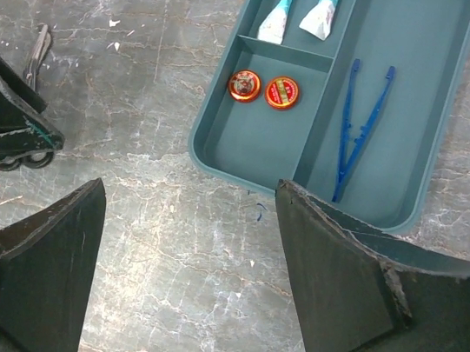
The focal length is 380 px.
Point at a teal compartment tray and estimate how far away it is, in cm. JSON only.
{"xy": [411, 2], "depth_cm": 28.5}
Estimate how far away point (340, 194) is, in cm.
26.4
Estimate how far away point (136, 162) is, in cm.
31.1
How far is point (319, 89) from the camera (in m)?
0.29
